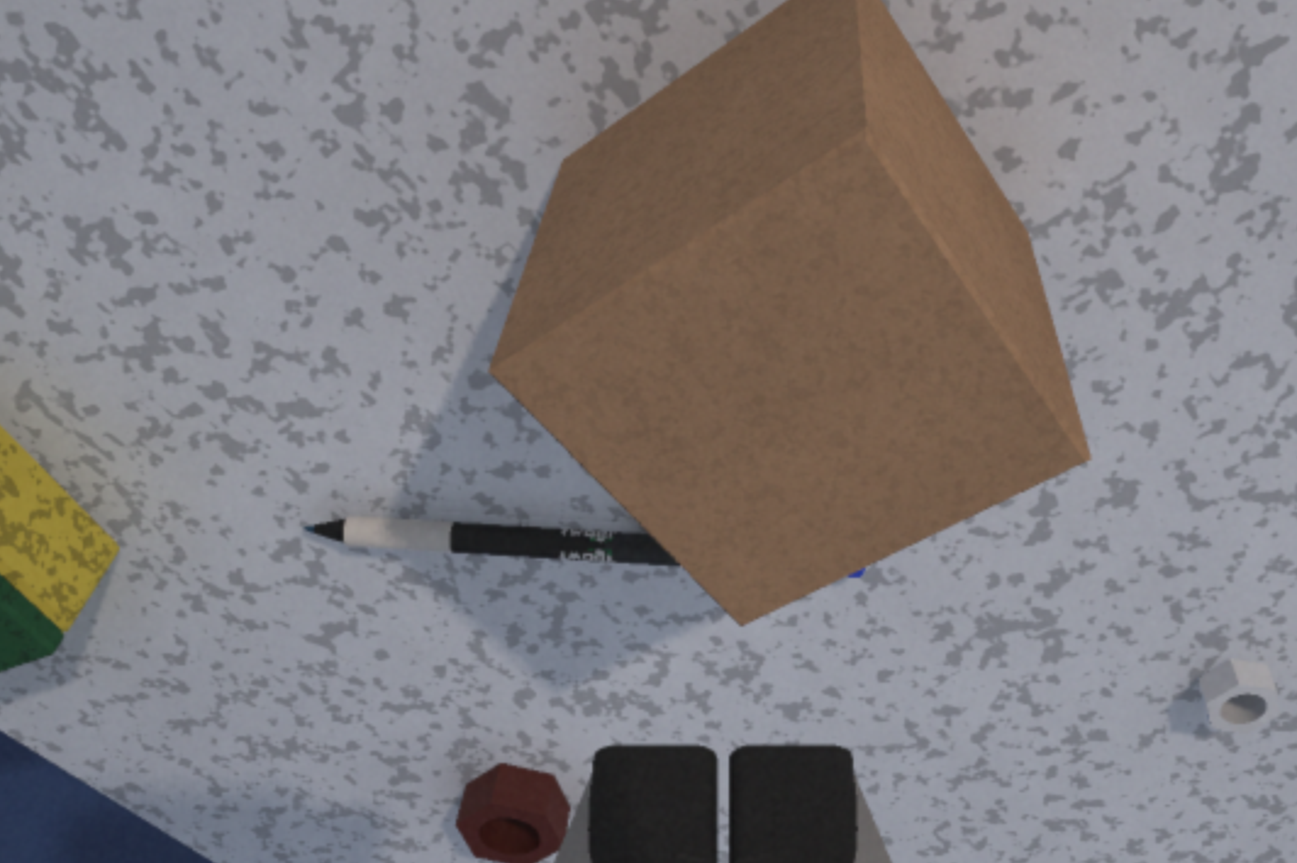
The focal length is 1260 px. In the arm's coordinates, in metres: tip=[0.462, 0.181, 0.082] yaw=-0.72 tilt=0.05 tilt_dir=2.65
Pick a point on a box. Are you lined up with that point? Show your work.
Box: pixel (791, 310)
Spot straight below the gripper: (757, 268)
Offset right in the image: about 0.004 m
Offset up in the image: about -0.006 m
Image right, in the arm's axes = (cos(yaw), sin(yaw)) = (cos(-0.72), sin(-0.72)) = (0.752, -0.659)
Image up, in the arm's axes = (-sin(yaw), cos(yaw)) = (0.659, 0.752)
Move = offset right * image right + offset up * image up = 0.004 * (0.752, -0.659) + (-0.006) * (0.659, 0.752) = (-0.001, -0.007) m
New position = tip + move = (0.462, 0.181) + (-0.001, -0.007) = (0.461, 0.174) m
Length of the move = sqrt((-0.001)^2 + (-0.007)^2) = 0.007 m
Lined up (within 0.02 m)? 0.007 < 0.02, so yes
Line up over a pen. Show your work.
Pen: pixel (501, 539)
Spot straight below the gripper: (757, 268)
Offset right in the image: about -0.058 m
Offset up in the image: about -0.105 m
Image right, in the arm's axes = (cos(yaw), sin(yaw)) = (cos(-0.72), sin(-0.72)) = (0.752, -0.659)
Image up, in the arm's axes = (-sin(yaw), cos(yaw)) = (0.659, 0.752)
Move = offset right * image right + offset up * image up = -0.058 * (0.752, -0.659) + (-0.105) * (0.659, 0.752) = (-0.113, -0.041) m
New position = tip + move = (0.462, 0.181) + (-0.113, -0.041) = (0.349, 0.140) m
Length of the move = sqrt((-0.113)^2 + (-0.041)^2) = 0.120 m
Lined up before moving (within 0.02 m)? 0.120 >= 0.02, so no
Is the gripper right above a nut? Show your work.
Nut: pixel (1247, 705)
Spot straight below the gripper: (757, 268)
Offset right in the image: about 0.120 m
Offset up in the image: about -0.153 m
Image right, in the arm's axes = (cos(yaw), sin(yaw)) = (cos(-0.72), sin(-0.72)) = (0.752, -0.659)
Image up, in the arm's axes = (-sin(yaw), cos(yaw)) = (0.659, 0.752)
Move = offset right * image right + offset up * image up = 0.120 * (0.752, -0.659) + (-0.153) * (0.659, 0.752) = (-0.011, -0.194) m
New position = tip + move = (0.462, 0.181) + (-0.011, -0.194) = (0.451, -0.013) m
Length of the move = sqrt((-0.011)^2 + (-0.194)^2) = 0.194 m
Lined up (within 0.02 m)? 0.194 >= 0.02, so no
